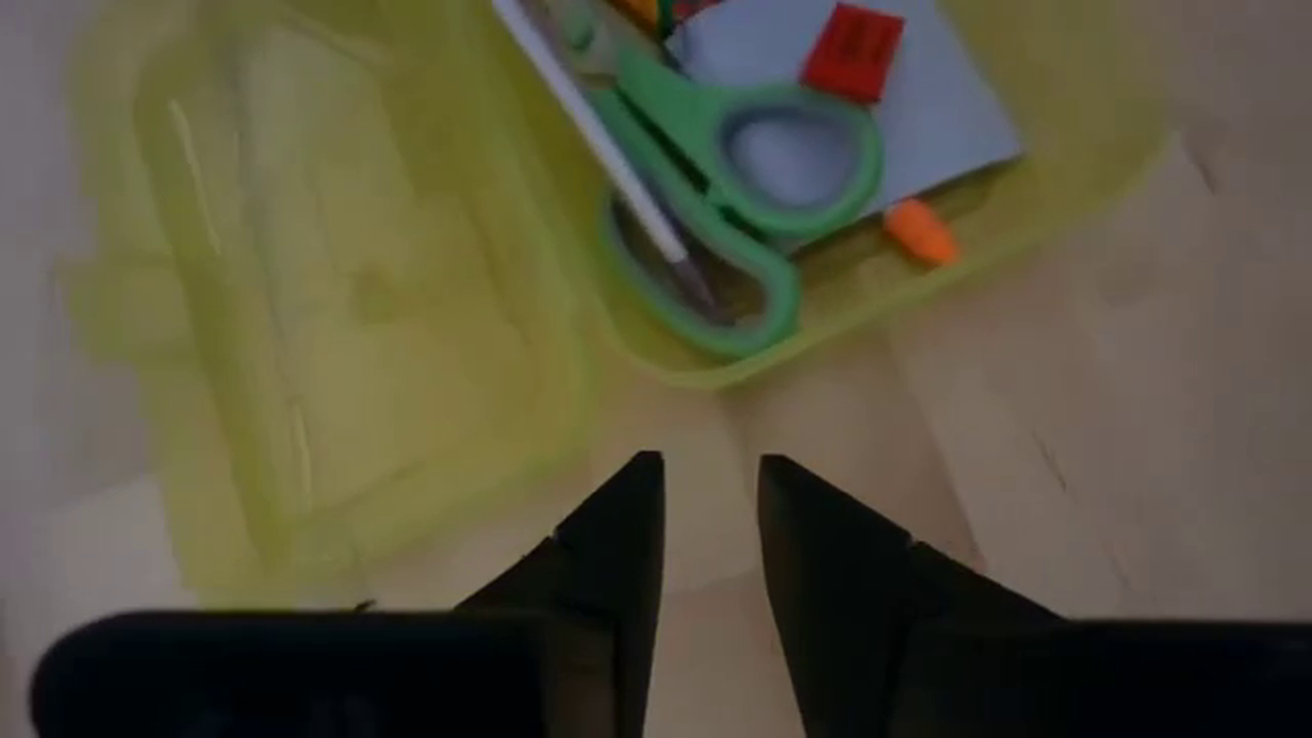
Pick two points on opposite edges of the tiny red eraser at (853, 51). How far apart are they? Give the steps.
Actual size ~ 2.0 cm
Endpoints: (818, 39), (890, 64)
Size in pixels = sqrt((890 - 818)**2 + (64 - 39)**2) = 76 px
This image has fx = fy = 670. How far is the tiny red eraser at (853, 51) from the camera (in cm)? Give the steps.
Depth = focal length * actual size / size in pixels = 670 * 2.0 / 76 = 17.6 cm
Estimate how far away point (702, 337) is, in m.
0.178
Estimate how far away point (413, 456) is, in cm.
20.3
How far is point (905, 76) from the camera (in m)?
0.185
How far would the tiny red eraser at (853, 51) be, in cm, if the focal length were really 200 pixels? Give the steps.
Depth = focal length * actual size / size in pixels = 200 * 2.0 / 76 = 5.3 cm
